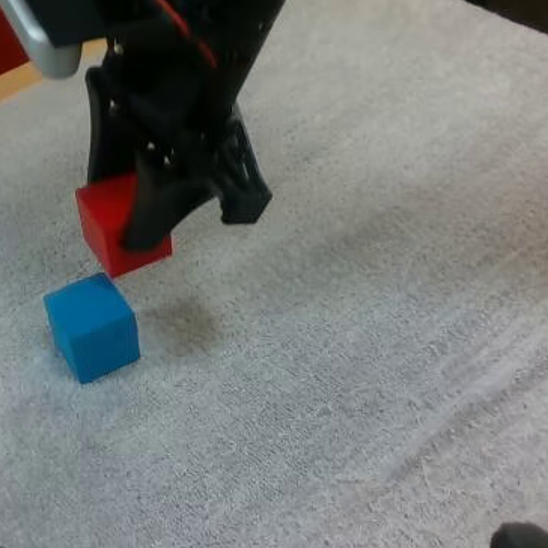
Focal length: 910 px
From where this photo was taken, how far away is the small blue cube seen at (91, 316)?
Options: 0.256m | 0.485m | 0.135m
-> 0.485m
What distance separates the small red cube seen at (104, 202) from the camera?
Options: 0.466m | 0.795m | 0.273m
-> 0.466m
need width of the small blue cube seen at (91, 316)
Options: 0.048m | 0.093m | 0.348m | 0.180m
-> 0.048m
